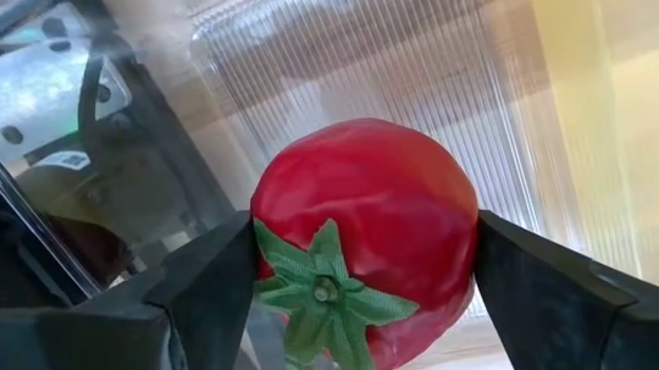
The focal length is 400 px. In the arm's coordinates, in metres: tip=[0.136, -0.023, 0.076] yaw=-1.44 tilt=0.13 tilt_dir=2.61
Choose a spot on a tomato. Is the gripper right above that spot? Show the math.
Tomato: pixel (365, 193)
Where the gripper would land: (364, 232)
Gap right in the picture ≈ 0.000 m
Gap up in the picture ≈ 0.021 m
Picture right, in the arm's axes = (cos(yaw), sin(yaw)) = (cos(-1.44), sin(-1.44)) = (0.130, -0.991)
Picture up, in the arm's axes = (-sin(yaw), cos(yaw)) = (0.991, 0.130)
Move = gap right · picture right + gap up · picture up = 0.000 · (0.130, -0.991) + 0.021 · (0.991, 0.130) = (0.021, 0.003) m
Goal = tip + move = (0.136, -0.023) + (0.021, 0.003) = (0.157, -0.020) m
Distance to move = √(0.021² + 0.003²) = 0.021 m
Lined up (within 0.02 m)? 0.021 ≥ 0.02, so no
